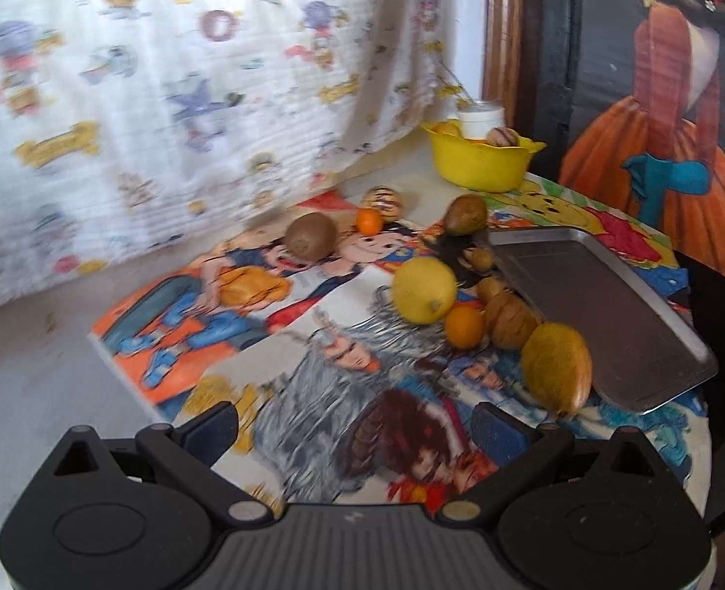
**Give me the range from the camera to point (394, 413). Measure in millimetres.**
224 mm

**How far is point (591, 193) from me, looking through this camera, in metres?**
0.795 m

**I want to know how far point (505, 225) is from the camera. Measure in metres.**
0.491 m

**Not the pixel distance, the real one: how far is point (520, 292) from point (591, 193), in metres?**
0.696 m

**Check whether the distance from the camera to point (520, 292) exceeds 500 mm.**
No

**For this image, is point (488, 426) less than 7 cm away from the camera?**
No

